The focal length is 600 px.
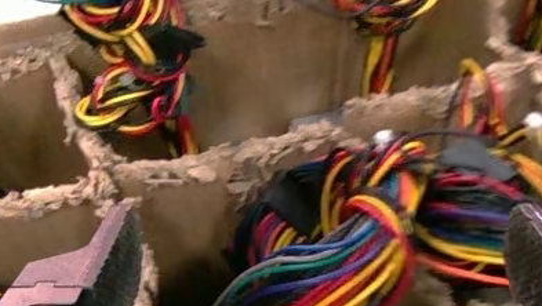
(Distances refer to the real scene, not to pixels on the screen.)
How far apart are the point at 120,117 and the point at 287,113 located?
0.382 ft

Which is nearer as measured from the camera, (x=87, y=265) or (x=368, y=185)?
(x=87, y=265)

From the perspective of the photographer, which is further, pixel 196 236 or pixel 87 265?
pixel 196 236

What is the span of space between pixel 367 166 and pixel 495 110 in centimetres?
7.2

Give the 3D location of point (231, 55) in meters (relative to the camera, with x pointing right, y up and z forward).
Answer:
(-0.019, 0.045, 0.285)

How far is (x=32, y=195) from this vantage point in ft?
0.70

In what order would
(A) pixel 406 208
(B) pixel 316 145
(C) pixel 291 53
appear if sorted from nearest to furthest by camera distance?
(A) pixel 406 208 → (B) pixel 316 145 → (C) pixel 291 53

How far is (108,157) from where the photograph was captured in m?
0.22

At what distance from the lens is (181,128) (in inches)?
11.14

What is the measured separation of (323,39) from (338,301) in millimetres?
153

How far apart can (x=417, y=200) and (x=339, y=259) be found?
0.101 ft

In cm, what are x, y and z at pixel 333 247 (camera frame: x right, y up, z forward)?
(2.0, -3.0, 18.7)

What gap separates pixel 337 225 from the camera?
0.22 m

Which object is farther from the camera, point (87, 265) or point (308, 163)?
point (308, 163)

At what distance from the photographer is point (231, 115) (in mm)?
315

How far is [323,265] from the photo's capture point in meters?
0.19

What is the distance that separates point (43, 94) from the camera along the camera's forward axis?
262 mm

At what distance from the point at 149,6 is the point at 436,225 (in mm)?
131

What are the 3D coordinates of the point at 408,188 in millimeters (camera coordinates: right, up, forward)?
(43, -11, 185)

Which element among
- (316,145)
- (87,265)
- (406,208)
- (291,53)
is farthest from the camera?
(291,53)

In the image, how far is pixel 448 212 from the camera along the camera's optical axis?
18.7 cm

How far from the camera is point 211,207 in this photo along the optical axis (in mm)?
237

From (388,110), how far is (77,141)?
0.12 meters
